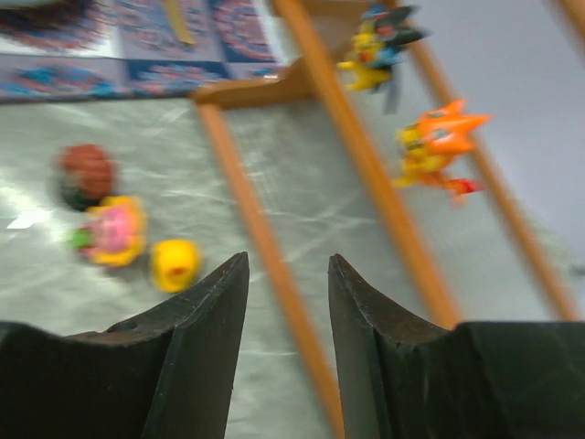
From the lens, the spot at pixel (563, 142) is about 514 mm away.
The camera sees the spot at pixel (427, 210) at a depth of 494 mm.
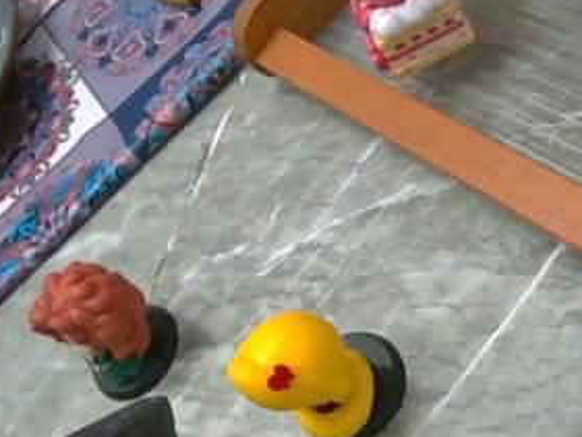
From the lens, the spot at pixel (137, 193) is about 439 mm away.
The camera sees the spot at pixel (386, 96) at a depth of 350 mm.
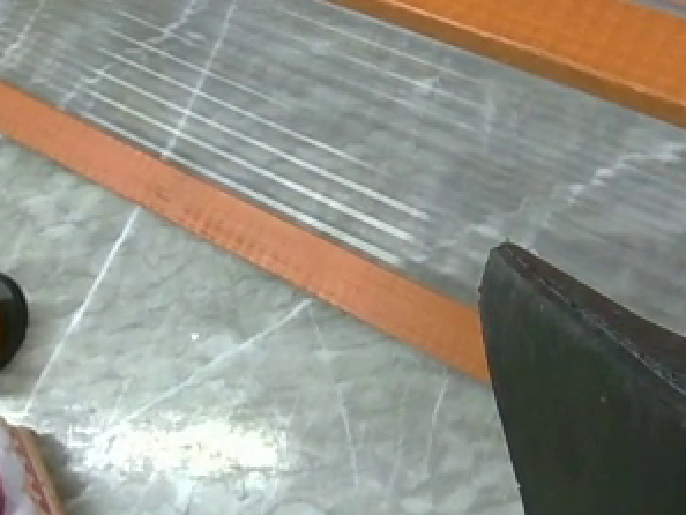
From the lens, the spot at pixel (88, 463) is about 341 mm away.
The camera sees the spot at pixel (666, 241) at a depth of 335 mm.
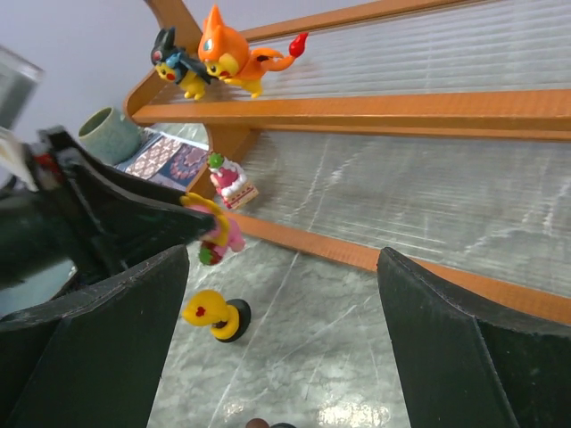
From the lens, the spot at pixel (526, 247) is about 279 mm away.
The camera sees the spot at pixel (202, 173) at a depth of 485 mm.
